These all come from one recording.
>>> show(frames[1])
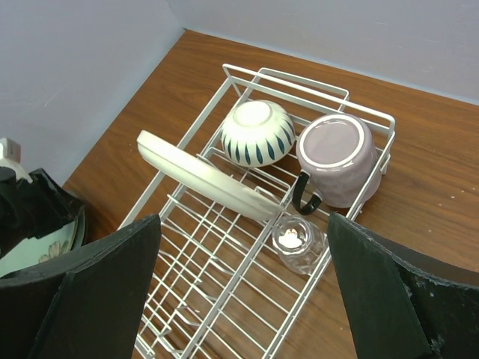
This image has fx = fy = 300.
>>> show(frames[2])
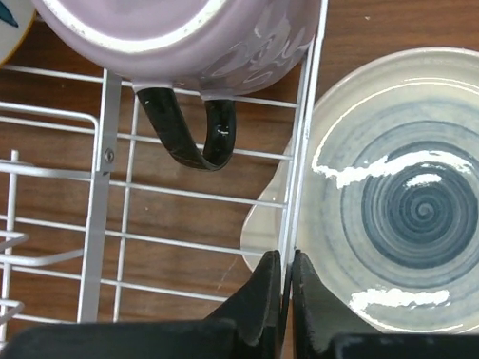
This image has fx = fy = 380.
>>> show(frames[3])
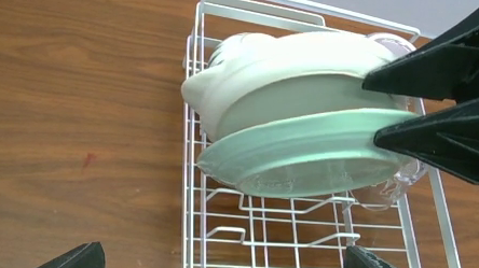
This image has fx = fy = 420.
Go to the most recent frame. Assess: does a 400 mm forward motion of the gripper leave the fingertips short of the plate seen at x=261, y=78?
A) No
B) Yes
A
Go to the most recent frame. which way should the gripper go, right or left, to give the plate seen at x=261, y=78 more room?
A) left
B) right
A
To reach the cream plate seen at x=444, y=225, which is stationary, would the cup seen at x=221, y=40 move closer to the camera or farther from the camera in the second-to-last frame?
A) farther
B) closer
A
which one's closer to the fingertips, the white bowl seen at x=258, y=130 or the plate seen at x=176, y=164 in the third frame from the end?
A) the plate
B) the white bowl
A
